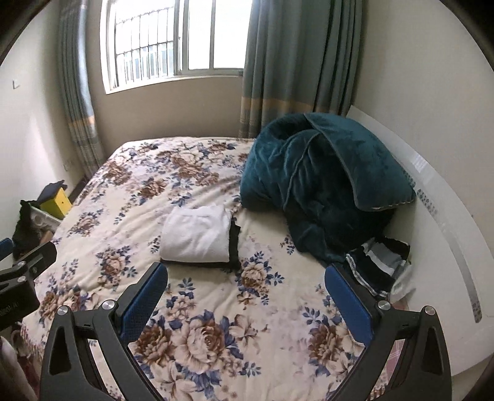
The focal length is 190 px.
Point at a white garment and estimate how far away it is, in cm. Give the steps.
Pixel: (196, 236)
Opposite edges: (161, 232), (229, 234)
Apparent size = sqrt((229 - 161)^2 + (234 - 232)^2) = 68 px
True size ≈ 29.5 cm
Depth = focal length * true size / apparent size = 190 * 29.5 / 68 = 82.4 cm
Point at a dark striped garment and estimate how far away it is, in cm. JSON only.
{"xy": [378, 266], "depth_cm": 70.5}
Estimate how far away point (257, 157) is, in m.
1.05
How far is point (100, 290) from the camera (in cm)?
57.6
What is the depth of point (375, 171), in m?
0.73
